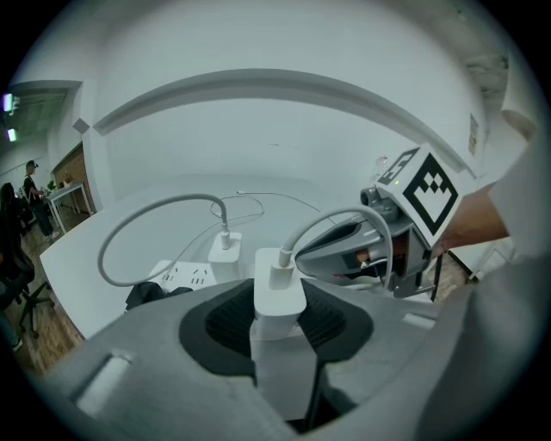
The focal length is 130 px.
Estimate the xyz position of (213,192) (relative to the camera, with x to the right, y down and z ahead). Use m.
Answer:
(-0.264, -0.110, 0.525)

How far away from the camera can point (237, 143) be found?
0.896 meters

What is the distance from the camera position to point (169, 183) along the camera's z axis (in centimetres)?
64.9

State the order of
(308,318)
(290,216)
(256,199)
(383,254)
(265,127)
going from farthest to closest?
1. (265,127)
2. (256,199)
3. (290,216)
4. (383,254)
5. (308,318)

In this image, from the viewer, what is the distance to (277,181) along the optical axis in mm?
829

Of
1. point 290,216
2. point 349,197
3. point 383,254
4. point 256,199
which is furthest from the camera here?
point 349,197

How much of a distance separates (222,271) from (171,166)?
134.7 centimetres

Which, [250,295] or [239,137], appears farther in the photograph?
[239,137]

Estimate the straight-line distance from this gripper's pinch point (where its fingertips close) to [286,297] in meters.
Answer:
0.026

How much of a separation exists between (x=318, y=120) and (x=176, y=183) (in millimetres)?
1056

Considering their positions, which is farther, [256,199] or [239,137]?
[239,137]

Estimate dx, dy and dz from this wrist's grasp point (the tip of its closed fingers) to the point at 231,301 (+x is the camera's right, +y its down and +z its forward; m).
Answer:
(-0.037, 0.001, -0.036)

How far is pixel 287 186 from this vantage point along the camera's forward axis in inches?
28.42

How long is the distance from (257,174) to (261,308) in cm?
101.8

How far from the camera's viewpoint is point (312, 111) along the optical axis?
776 mm

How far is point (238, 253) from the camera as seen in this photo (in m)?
0.119

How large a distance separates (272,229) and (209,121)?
1.061 metres

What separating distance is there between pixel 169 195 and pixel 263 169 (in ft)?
2.273

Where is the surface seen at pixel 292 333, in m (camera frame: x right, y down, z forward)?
(0.019, 0.126, 0.113)

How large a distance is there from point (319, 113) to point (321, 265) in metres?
1.079

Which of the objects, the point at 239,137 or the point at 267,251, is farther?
the point at 239,137

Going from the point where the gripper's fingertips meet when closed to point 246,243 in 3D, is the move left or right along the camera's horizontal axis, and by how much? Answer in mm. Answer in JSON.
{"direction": "left", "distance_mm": 66}

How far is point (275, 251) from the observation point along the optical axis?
11.5 centimetres

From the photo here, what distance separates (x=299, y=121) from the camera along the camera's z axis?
32.21 inches

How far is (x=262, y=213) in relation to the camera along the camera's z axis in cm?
38.9

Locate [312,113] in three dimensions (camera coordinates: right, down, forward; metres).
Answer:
(0.277, -0.770, 0.782)

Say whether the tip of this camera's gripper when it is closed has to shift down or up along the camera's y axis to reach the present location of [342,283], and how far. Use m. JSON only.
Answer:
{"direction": "down", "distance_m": 0.053}
